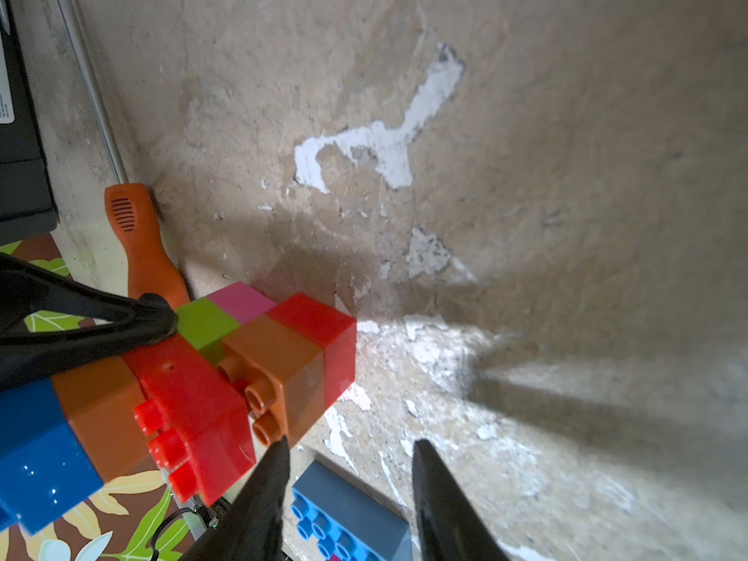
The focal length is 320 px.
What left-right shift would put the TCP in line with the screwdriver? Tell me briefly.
Approximately 11.7 centimetres left.
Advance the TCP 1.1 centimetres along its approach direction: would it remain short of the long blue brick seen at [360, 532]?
Yes
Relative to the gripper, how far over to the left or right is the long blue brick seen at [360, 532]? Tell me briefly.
Best guess: 0.5 centimetres right.
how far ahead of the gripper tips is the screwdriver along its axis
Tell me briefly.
Roughly 10.6 centimetres ahead of the tips.
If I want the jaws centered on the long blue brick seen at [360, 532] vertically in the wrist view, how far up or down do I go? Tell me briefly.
Approximately 8.1 centimetres down.
